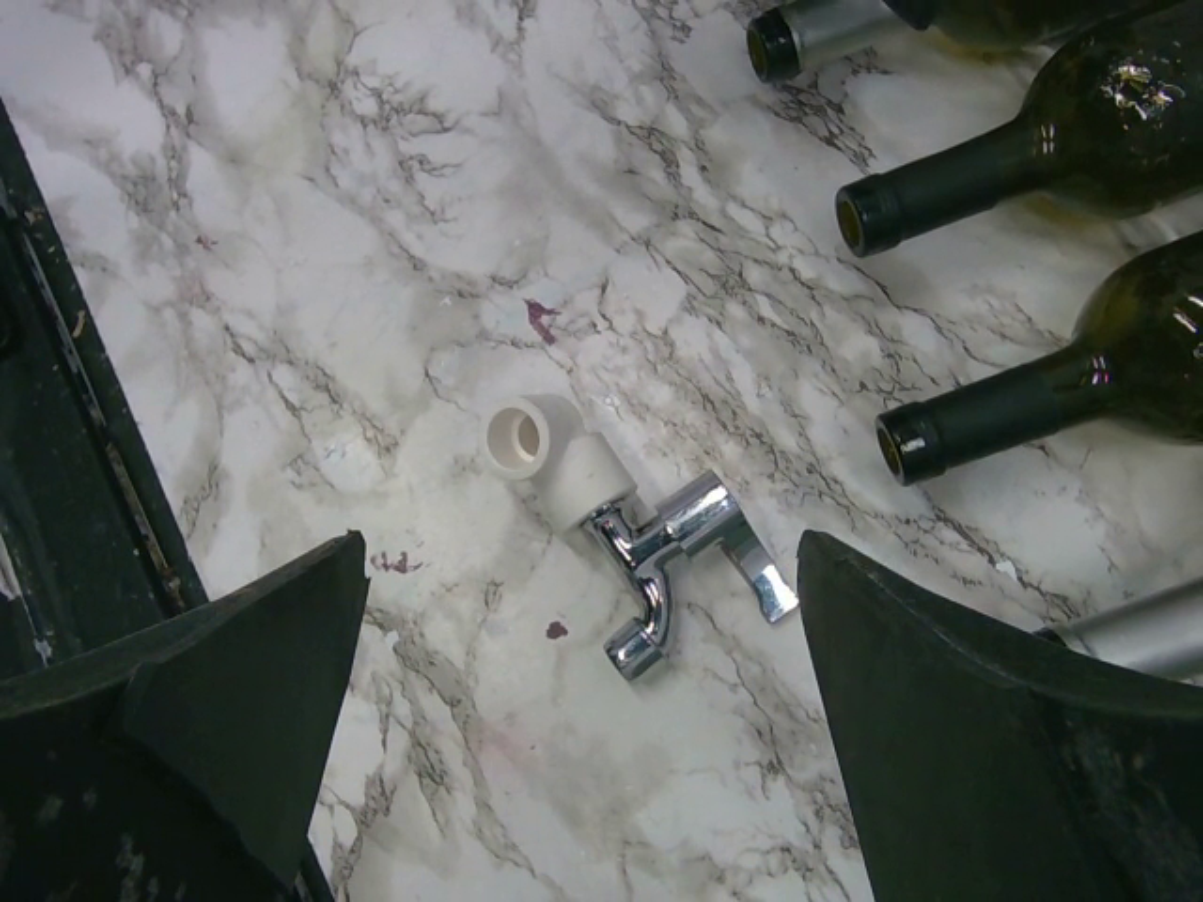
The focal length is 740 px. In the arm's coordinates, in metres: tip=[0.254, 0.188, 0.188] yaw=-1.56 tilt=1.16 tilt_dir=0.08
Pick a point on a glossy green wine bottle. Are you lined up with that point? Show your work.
Glossy green wine bottle: pixel (1130, 367)
Where the gripper would land if it went straight down: (654, 611)
Offset right in the picture ≈ 0.171 m
Offset up in the picture ≈ 0.075 m
Picture right, in the arm's axes = (cos(yaw), sin(yaw)) = (cos(-1.56), sin(-1.56)) = (0.011, -1.000)
Picture up, in the arm's axes = (-sin(yaw), cos(yaw)) = (1.000, 0.011)
Move = offset right · picture right + offset up · picture up = 0.171 · (0.011, -1.000) + 0.075 · (1.000, 0.011) = (0.077, -0.170) m
New position = tip + move = (0.254, 0.188) + (0.077, -0.170) = (0.331, 0.018) m
Length of the move = √(0.077² + (-0.170)²) = 0.187 m
Lined up (within 0.02 m)? 0.187 ≥ 0.02, so no
